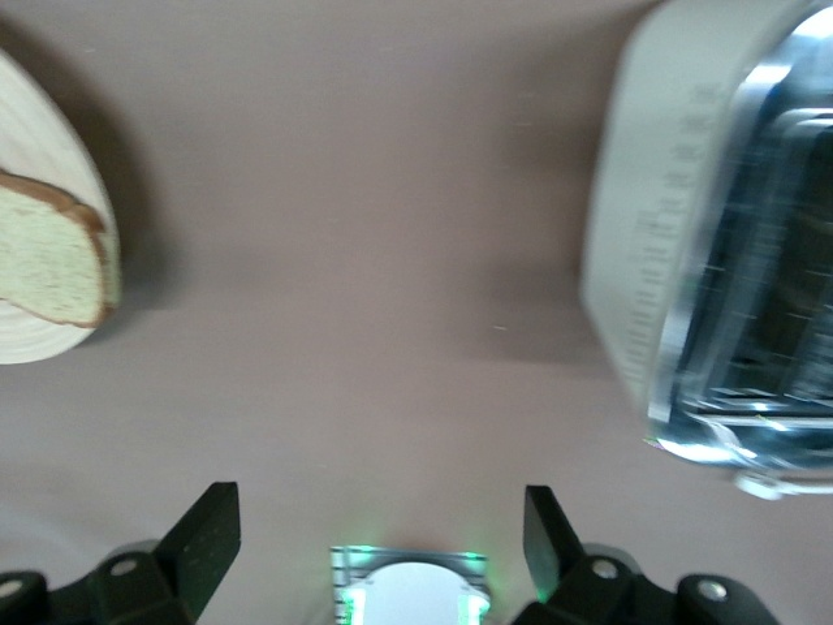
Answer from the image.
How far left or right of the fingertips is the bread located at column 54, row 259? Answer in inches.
left: 11.2
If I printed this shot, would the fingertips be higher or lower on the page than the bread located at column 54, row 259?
lower
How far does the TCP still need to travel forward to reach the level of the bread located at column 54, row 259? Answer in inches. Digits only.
10.1
